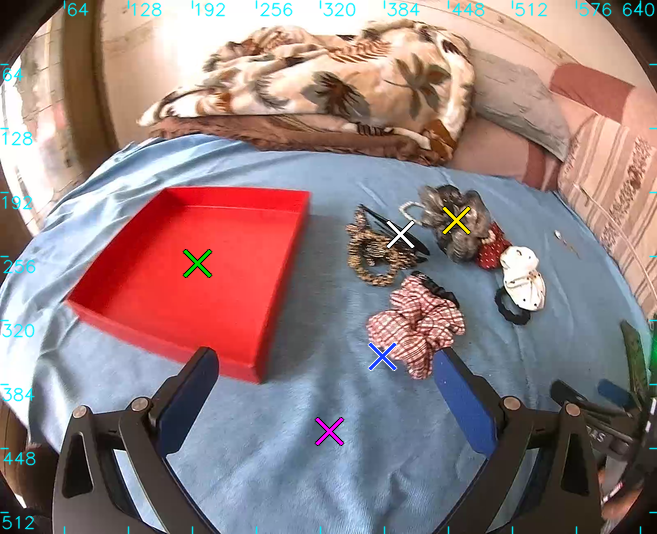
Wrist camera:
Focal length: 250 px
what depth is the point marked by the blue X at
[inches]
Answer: 7.8
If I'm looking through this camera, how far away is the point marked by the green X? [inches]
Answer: 10.0
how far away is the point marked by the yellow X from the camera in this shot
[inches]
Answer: 10.1
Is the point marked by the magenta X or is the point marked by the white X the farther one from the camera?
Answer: point marked by the white X
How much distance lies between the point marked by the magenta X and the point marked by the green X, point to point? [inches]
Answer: 8.5
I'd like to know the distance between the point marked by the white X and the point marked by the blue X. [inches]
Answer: 5.3
